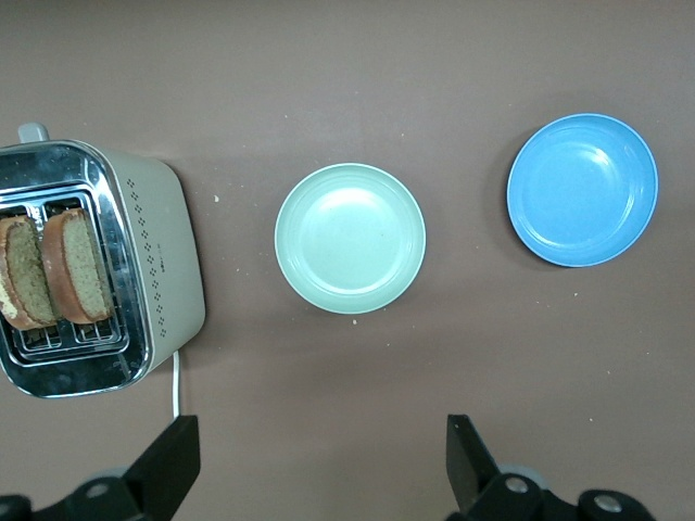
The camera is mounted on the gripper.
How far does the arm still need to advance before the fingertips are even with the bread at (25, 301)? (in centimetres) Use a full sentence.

The remaining forward travel before the fingers are even with the bread at (25, 301) is 20.7 centimetres.

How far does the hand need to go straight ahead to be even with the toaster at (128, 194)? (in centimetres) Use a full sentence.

Moving straight along its axis, the tool tip reaches the level of the toaster at (128, 194) after 25.9 centimetres.

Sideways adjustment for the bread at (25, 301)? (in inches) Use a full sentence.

Laterally, the bread at (25, 301) lies away from the gripper tips by 11.0 inches to the left.

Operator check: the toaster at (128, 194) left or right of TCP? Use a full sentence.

To center on the toaster at (128, 194), the arm must translate left.

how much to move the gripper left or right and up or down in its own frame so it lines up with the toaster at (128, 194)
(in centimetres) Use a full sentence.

The gripper should go 21.0 centimetres to the left and 10.9 centimetres up.

